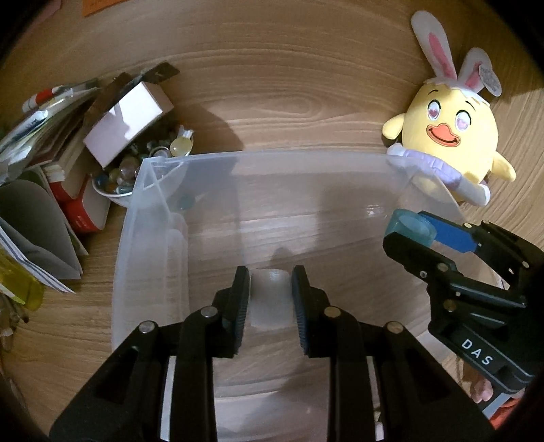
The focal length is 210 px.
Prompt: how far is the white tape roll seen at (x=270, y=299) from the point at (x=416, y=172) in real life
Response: Around 20.0 centimetres, point to point.

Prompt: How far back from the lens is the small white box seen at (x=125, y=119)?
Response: Approximately 11.8 centimetres.

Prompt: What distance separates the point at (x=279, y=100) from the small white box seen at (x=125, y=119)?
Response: 17.1 centimetres or so.

